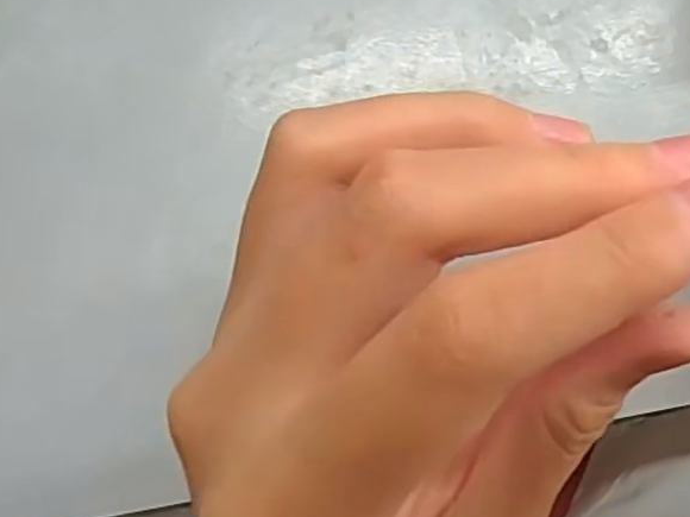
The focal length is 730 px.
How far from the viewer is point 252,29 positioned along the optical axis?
198 millimetres

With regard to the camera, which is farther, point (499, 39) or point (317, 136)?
point (499, 39)

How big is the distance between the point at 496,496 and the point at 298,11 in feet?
0.439

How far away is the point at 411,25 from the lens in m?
0.193

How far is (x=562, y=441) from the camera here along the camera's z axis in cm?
11.3

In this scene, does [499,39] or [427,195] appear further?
[499,39]

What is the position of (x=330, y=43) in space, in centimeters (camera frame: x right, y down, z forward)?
(-0.3, -5.8, 19.5)

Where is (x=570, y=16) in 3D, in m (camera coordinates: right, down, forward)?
(0.061, -0.067, 0.187)

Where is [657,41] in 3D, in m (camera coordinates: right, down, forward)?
(0.086, -0.060, 0.184)

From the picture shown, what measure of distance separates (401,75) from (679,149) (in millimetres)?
103

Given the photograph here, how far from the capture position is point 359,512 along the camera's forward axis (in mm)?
98

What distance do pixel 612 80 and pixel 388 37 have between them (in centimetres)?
6.2

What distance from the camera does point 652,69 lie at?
18.5 cm

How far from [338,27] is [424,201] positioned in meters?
0.113

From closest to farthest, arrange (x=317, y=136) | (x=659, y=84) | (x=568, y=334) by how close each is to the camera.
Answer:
(x=568, y=334) < (x=317, y=136) < (x=659, y=84)

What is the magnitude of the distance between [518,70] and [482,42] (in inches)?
0.49

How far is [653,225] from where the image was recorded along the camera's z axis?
3.45 inches

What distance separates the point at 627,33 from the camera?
7.30 inches

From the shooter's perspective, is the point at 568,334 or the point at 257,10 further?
the point at 257,10

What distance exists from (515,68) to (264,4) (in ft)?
0.224

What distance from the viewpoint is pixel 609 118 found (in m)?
0.187

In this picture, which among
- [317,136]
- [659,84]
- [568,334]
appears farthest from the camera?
[659,84]

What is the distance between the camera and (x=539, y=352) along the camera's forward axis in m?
0.088
